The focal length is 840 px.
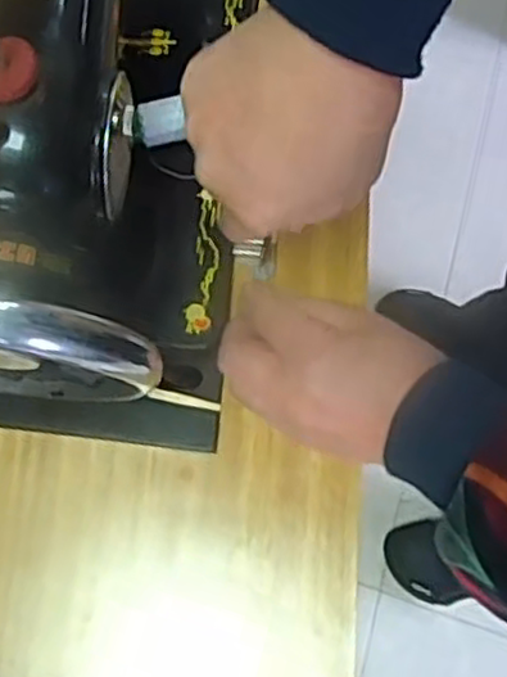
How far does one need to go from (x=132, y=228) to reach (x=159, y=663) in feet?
0.737

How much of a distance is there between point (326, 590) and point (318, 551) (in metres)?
0.018

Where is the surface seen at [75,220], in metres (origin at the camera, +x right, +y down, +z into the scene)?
(-0.076, -0.050, 0.351)

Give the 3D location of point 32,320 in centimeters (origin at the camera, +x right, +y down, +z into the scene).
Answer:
(-7.3, -0.6, 27.8)

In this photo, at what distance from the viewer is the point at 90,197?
0.352 metres

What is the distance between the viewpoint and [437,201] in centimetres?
132.7

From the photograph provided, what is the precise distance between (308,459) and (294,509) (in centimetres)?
2.6

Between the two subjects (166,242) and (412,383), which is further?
(166,242)

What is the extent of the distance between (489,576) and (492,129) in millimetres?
1070

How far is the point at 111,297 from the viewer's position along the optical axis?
1.565 feet

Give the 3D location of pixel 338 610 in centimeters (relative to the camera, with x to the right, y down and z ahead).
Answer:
(4.0, 13.2, 46.2)

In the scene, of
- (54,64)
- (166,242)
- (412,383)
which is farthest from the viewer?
(166,242)

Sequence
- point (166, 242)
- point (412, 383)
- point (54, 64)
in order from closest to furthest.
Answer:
1. point (54, 64)
2. point (412, 383)
3. point (166, 242)

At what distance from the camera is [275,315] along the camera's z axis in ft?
1.510

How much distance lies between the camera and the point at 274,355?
440 mm

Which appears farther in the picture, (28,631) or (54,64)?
(28,631)

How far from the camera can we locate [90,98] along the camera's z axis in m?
0.337

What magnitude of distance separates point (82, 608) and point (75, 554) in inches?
1.01

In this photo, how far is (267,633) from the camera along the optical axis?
18.08 inches

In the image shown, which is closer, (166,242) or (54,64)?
(54,64)

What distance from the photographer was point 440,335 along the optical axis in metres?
1.166

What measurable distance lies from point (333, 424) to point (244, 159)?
0.169 meters

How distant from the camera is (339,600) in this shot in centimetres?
46.3
